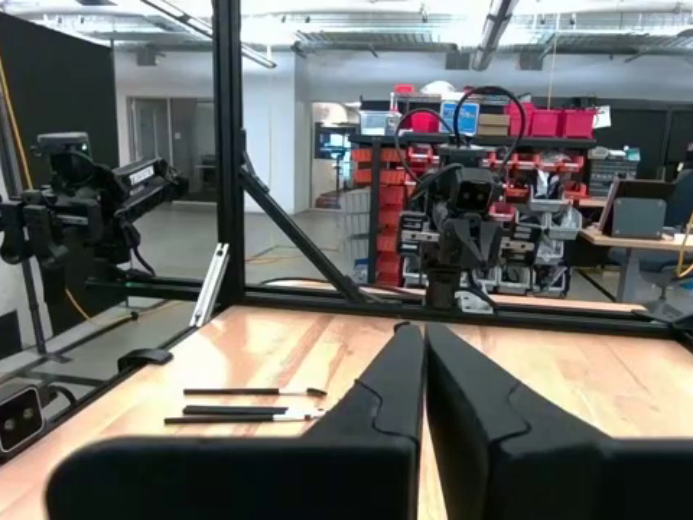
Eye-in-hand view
[request] What is the depth value of point column 380, row 78? In millimetres, please. Just the number.
[reply] 5067
[request] How far apart are point column 579, row 367 and point column 471, row 457 in real space, point to point? In millimetres, please. Just the number.
[reply] 613
[request] Let me know the depth of point column 579, row 367. In millimetres, please. Just the number.
[reply] 595
[request] Compute the depth of point column 189, row 41 in camera coordinates. In millimetres, please. Just the number.
[reply] 5149
[request] Compute the depth of point column 374, row 64 in camera coordinates. In millimetres, please. Just the number.
[reply] 5060
[request] Okay, point column 225, row 226 versus point column 471, row 457: which one's closer to the camera?
[reply] point column 471, row 457
